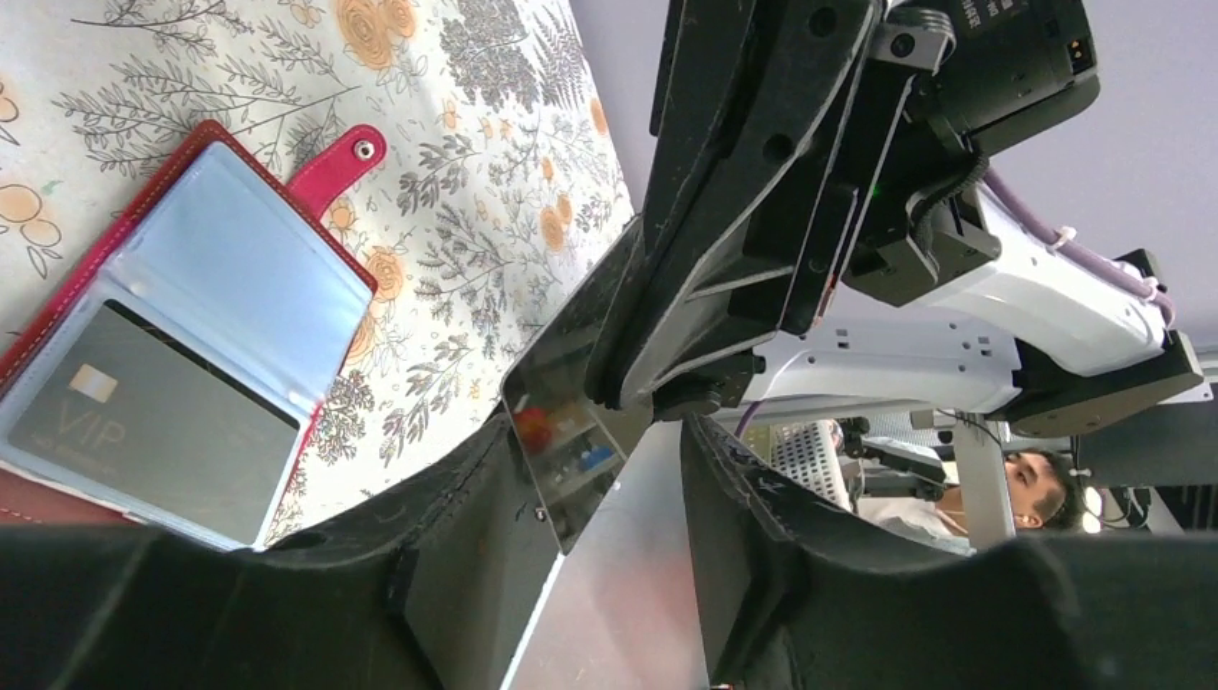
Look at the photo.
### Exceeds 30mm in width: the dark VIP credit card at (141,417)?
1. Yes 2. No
1.

